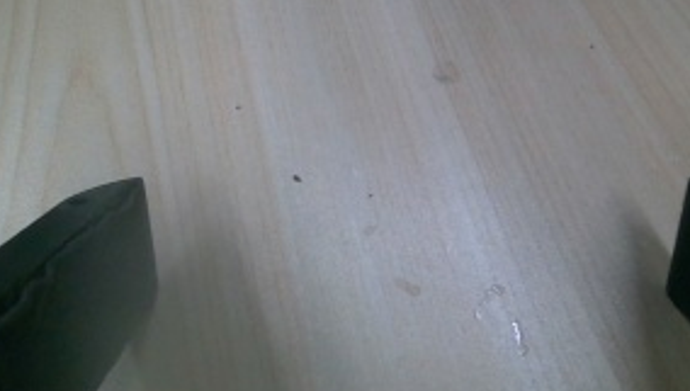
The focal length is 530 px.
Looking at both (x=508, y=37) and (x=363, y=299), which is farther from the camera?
(x=508, y=37)

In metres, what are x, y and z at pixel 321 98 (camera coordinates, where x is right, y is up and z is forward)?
(-0.005, 0.021, 0.114)

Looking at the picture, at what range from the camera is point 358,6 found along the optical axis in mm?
125

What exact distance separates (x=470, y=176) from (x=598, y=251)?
2.8 centimetres

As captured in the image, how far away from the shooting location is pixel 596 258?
98mm

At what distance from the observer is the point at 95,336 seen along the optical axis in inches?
2.68

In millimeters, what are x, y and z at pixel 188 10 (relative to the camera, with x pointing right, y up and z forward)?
(-37, 44, 125)

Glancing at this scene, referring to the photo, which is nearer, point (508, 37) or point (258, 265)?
point (258, 265)

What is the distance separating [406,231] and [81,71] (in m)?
0.081

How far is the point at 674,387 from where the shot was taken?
0.291 ft

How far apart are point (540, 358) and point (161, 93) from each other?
0.093 meters

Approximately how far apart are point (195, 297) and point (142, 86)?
50 millimetres

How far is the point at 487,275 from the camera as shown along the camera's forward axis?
0.319 ft

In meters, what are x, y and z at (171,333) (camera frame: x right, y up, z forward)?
(-0.030, -0.024, 0.095)

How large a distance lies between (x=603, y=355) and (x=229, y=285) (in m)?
0.067

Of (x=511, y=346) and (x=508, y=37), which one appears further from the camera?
(x=508, y=37)

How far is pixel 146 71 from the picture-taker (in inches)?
4.66

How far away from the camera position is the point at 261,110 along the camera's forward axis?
113 mm

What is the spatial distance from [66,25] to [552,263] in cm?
12.0

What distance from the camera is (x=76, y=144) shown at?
111mm

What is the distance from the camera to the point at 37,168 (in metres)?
0.109
